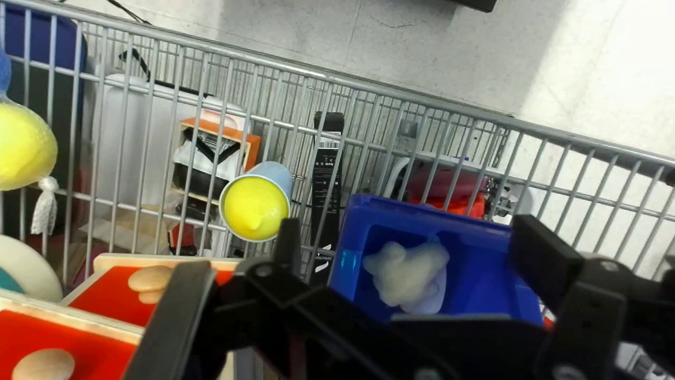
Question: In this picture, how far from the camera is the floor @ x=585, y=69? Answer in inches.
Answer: Approximately 39.3 inches

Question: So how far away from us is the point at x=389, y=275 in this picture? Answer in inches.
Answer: Approximately 12.5 inches

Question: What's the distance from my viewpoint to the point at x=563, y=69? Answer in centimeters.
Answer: Approximately 99.8 centimeters

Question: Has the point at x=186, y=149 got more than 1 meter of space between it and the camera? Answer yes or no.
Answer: No

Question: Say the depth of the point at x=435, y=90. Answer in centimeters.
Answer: Approximately 101.1 centimeters

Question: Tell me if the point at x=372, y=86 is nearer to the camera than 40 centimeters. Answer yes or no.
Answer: Yes

